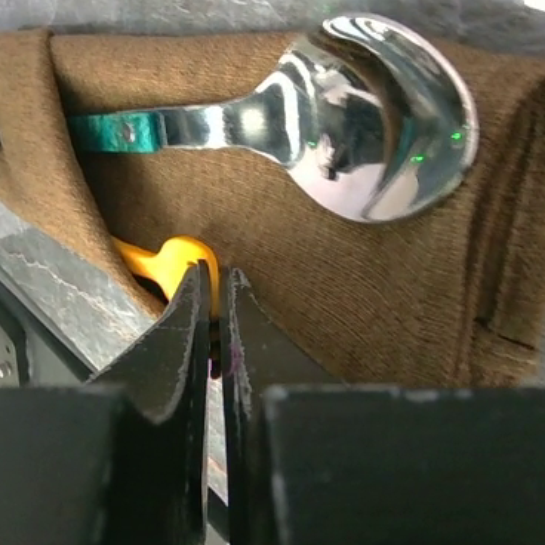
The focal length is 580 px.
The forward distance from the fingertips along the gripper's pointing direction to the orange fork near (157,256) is 1.6 cm.
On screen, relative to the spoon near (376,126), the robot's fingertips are lower.
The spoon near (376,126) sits 6.3 cm from the gripper's fingertips.
